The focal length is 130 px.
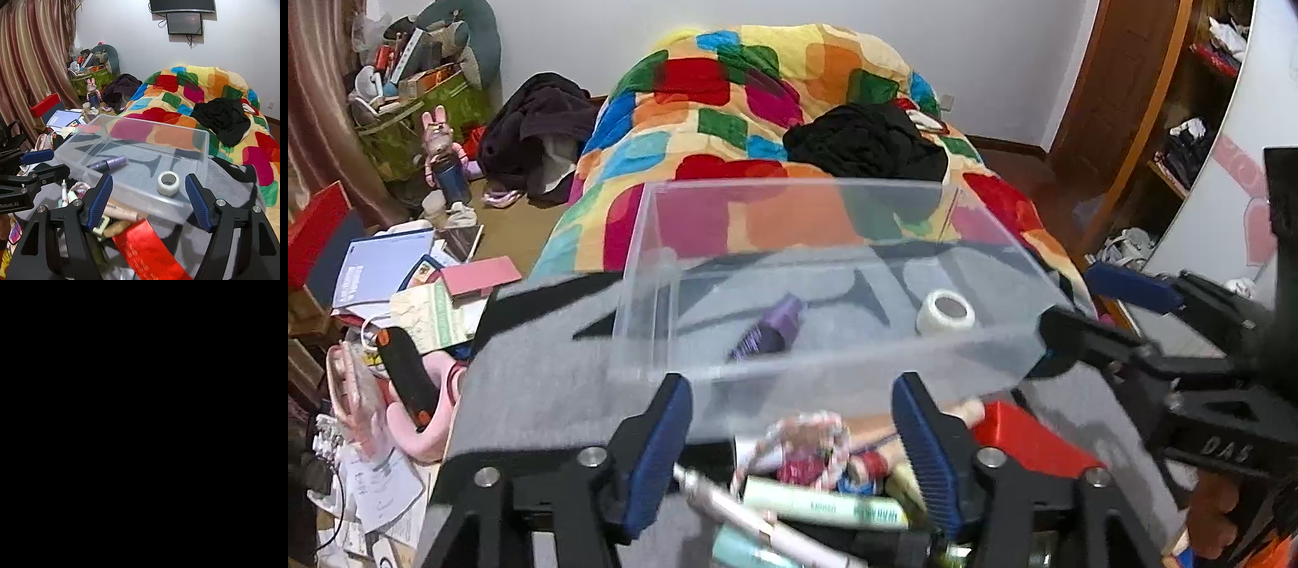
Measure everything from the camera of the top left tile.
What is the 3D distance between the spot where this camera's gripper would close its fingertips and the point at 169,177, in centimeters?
10.5

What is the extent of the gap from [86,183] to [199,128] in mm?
432

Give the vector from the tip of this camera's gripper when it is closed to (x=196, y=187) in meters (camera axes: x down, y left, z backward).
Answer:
(-0.004, -0.034, 0.038)

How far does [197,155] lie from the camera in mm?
268

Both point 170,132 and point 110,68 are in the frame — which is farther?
point 110,68

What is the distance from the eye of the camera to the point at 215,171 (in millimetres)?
230

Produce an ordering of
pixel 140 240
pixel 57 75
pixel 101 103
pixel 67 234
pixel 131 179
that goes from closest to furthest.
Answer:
1. pixel 67 234
2. pixel 140 240
3. pixel 131 179
4. pixel 101 103
5. pixel 57 75

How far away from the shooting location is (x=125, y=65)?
1.712 metres

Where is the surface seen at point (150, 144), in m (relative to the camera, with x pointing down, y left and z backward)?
(0.009, -0.023, -0.309)

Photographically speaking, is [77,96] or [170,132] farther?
[77,96]

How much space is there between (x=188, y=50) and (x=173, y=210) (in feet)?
5.528

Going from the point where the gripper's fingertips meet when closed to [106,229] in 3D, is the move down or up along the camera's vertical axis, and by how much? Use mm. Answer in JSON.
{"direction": "down", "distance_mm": 81}

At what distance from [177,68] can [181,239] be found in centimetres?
91.7

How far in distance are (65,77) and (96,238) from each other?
2012mm

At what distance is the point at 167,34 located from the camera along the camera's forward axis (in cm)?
120.6

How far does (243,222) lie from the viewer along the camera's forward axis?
0.168 feet

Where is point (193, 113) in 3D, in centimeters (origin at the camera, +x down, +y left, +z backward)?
(-13.1, -25.7, -60.5)

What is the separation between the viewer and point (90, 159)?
30.9 centimetres

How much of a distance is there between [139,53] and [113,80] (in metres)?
0.545

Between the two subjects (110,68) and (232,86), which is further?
(110,68)

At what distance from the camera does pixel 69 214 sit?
0.062 metres

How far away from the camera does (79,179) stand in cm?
23.6

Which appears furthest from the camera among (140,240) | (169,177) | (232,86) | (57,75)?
(57,75)

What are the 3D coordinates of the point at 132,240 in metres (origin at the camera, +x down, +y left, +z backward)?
(0.129, 0.011, -0.135)

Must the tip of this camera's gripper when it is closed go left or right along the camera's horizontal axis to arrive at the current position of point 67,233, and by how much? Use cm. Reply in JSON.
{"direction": "left", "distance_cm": 4.7}

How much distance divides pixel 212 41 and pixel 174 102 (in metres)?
1.181

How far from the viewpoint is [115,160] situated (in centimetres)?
27.6
